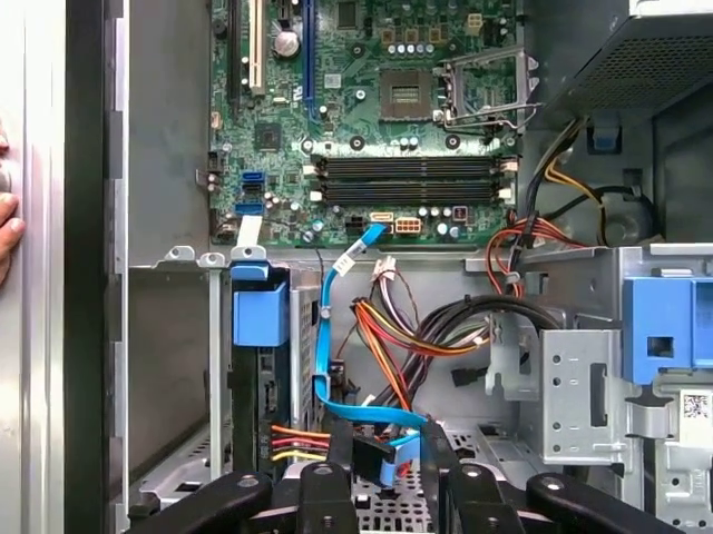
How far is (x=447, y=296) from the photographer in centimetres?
35.2

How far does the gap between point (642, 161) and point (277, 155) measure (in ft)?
0.94

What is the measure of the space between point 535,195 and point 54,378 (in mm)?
430

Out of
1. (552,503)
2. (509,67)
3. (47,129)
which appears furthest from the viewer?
(47,129)

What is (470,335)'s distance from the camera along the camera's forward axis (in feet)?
1.09

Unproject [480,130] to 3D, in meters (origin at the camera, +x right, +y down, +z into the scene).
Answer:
(0.096, -0.110, 0.341)

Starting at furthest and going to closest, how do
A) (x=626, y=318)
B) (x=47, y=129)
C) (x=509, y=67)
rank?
(x=47, y=129) > (x=509, y=67) > (x=626, y=318)

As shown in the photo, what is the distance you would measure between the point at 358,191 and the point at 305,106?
8.2cm

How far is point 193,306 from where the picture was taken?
1.093 feet

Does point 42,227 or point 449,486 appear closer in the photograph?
point 449,486

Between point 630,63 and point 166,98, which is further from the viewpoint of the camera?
point 166,98

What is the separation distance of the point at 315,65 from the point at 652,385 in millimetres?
313

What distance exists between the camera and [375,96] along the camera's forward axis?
34.7 centimetres

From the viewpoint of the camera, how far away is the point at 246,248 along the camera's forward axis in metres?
0.21

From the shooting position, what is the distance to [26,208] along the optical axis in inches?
15.10

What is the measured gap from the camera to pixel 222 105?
354mm

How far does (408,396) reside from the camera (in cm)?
28.8

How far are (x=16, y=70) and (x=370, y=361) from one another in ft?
1.31

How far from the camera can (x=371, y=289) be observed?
13.86 inches

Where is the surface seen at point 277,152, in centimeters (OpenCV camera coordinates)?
(-6.3, -9.6, 35.1)

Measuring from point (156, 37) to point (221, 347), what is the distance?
205 millimetres

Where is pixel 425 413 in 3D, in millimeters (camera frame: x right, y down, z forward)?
(55, 114, 355)

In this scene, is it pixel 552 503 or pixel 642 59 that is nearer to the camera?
pixel 552 503
